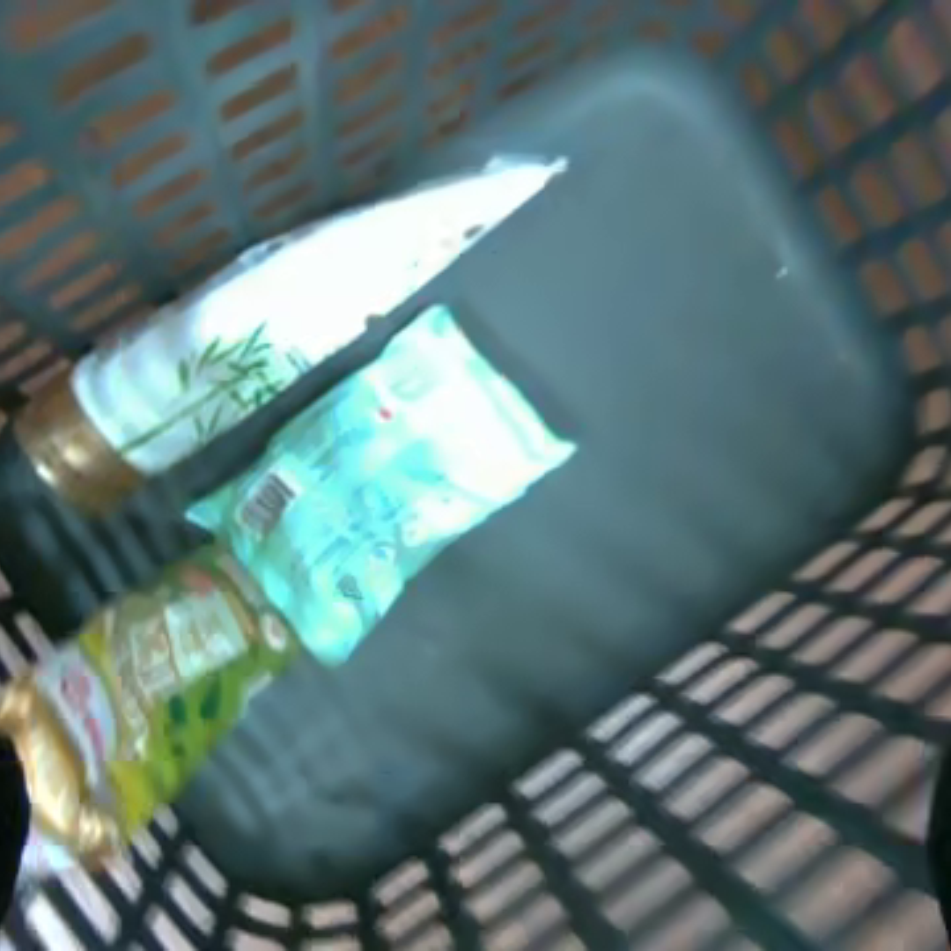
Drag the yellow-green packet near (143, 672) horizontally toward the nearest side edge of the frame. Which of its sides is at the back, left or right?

right

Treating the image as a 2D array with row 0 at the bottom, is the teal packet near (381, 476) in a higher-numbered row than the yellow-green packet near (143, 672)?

yes

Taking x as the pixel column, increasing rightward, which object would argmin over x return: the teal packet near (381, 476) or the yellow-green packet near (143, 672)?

the yellow-green packet

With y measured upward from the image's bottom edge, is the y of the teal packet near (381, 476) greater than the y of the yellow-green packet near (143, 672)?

yes

